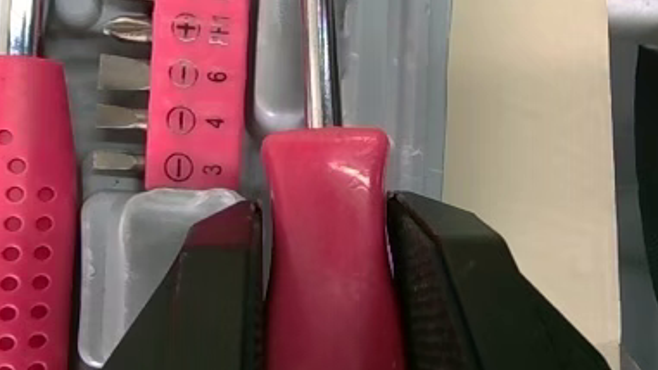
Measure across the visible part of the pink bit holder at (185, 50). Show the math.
Real size ≈ 1.7 cm
Edge pixels: (151, 49), (250, 54)
Apparent size = √((250 - 151)² + (54 - 49)²) = 99 px
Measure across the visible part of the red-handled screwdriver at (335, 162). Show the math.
Real size ≈ 1.7 cm
Edge pixels: (263, 162), (385, 162)
Apparent size = 385 - 263 = 122 px
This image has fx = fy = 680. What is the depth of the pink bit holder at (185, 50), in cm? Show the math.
Depth = focal length · real size / apparent size = 680 · 1.7 / 99 = 11.7 cm
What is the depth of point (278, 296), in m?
0.087
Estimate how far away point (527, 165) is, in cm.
14.8
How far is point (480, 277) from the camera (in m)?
0.072
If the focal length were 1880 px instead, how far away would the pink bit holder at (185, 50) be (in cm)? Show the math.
Depth = focal length · real size / apparent size = 1880 · 1.7 / 99 = 32.3 cm
